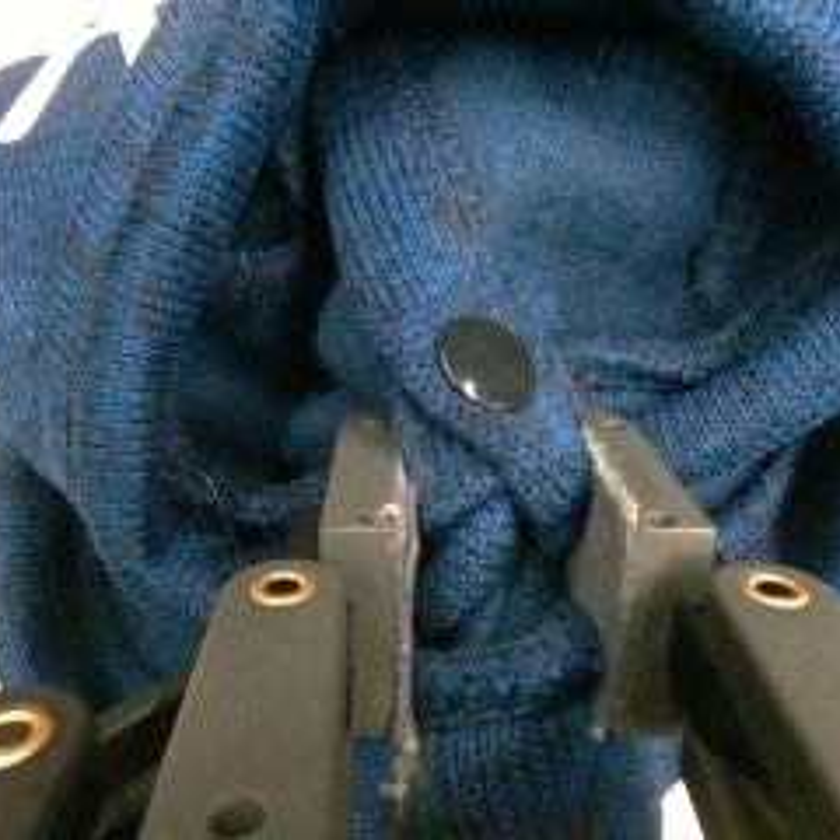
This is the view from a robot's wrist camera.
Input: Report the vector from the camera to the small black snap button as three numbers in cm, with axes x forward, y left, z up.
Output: (9.2, -0.9, 0.7)
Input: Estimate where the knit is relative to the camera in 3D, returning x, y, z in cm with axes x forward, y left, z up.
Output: (9.2, -1.0, -1.3)
